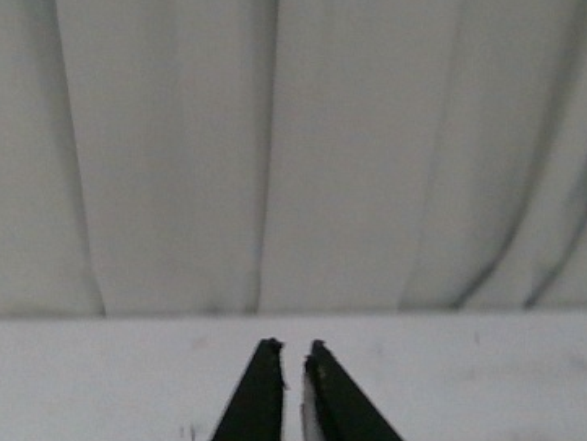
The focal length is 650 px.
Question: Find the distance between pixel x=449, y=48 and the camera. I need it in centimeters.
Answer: 38 centimeters

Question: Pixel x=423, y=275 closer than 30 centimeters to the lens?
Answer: no

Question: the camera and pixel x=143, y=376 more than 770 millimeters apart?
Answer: no

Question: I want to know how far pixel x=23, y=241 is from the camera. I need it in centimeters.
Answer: 44 centimeters

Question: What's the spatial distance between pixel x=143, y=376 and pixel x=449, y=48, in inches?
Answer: 12 inches

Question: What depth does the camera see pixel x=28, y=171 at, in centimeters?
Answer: 40 centimeters

